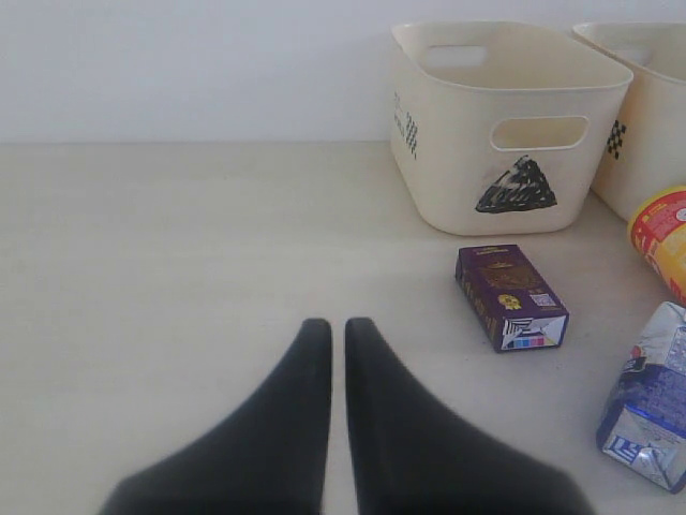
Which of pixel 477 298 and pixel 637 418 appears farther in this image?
pixel 477 298

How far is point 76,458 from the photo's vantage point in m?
0.299

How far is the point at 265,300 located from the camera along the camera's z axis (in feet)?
1.359

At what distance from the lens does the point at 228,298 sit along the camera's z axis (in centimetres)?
41.6

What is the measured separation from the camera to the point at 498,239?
493mm

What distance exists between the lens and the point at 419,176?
504 mm

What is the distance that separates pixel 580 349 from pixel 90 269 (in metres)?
0.387

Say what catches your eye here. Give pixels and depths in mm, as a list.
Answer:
- purple carton (511, 295): 373 mm
- yellow can (664, 239): 426 mm

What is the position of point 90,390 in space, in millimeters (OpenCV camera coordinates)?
(-159, 99, 339)

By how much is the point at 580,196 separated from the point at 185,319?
0.359 m

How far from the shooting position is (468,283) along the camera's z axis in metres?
0.410

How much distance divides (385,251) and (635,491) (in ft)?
0.832

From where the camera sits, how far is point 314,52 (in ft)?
2.005

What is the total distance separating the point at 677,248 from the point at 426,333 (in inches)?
8.12

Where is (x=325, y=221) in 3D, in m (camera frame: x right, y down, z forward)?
(-0.015, -0.012, 0.514)

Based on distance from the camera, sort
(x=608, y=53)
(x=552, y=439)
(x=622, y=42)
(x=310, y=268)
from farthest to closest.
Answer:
(x=622, y=42) > (x=608, y=53) > (x=310, y=268) > (x=552, y=439)

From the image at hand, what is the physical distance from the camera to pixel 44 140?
654 millimetres

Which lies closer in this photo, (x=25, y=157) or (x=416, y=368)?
(x=416, y=368)
